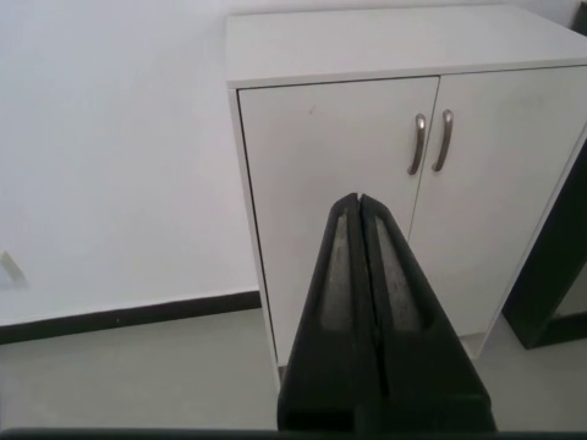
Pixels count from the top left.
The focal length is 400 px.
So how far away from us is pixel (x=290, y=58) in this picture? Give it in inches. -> 20
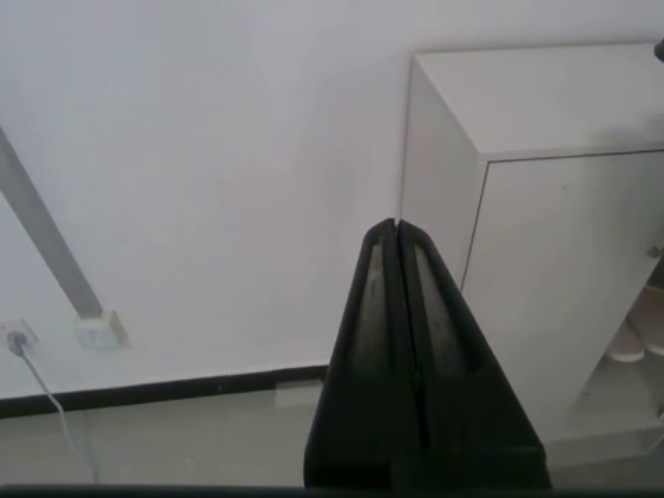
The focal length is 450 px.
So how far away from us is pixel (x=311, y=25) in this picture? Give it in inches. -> 24
